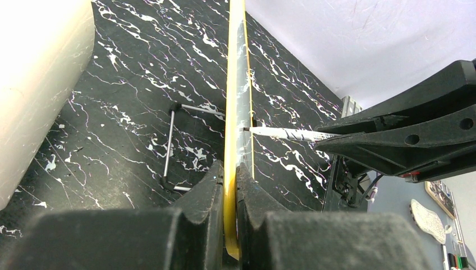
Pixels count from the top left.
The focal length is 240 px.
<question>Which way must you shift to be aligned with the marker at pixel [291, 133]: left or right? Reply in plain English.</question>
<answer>Measured against the claw, the marker at pixel [291, 133] lies right.</answer>
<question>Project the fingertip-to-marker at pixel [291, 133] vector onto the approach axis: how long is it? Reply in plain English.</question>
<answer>The marker at pixel [291, 133] lies ahead of the gripper tips, along the gripper axis, by 7.1 cm.</answer>
